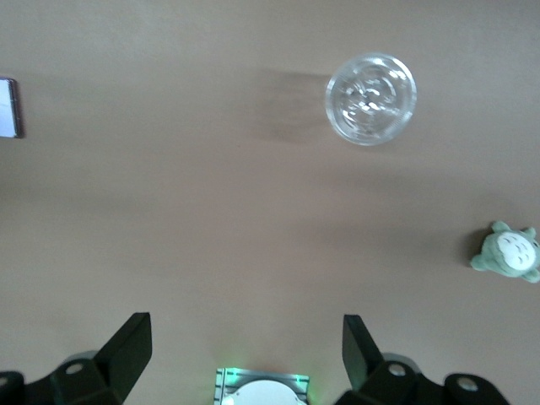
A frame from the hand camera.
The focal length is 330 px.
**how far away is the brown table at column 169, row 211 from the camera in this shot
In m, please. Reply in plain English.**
Seen from the camera, the brown table at column 169, row 211 lies at a depth of 0.557 m.

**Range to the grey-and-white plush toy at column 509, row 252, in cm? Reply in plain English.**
In this image, the depth of the grey-and-white plush toy at column 509, row 252 is roughly 52.1 cm.

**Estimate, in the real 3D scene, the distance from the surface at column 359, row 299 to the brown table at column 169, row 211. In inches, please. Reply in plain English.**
Straight-line distance, the surface at column 359, row 299 to the brown table at column 169, row 211: 15.3 in.

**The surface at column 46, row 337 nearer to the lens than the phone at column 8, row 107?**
No

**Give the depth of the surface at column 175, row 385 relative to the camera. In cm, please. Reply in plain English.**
Measured from the camera, the surface at column 175, row 385 is 69.6 cm away.

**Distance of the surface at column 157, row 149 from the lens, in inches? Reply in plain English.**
Along the camera's viewing axis, the surface at column 157, row 149 is 20.5 in out.

